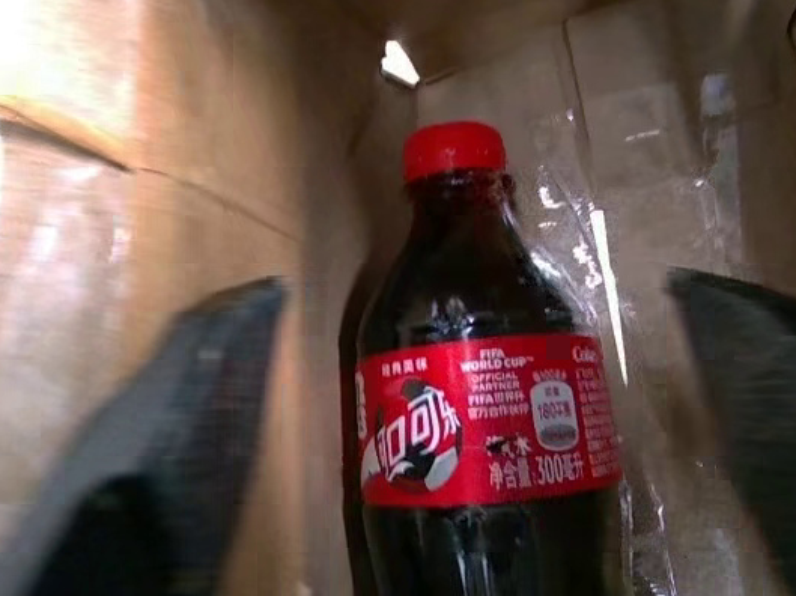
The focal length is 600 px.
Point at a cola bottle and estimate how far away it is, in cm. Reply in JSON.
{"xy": [488, 458], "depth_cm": 11.0}
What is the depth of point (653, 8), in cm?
16.9
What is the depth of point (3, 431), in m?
0.070
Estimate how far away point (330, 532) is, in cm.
12.8
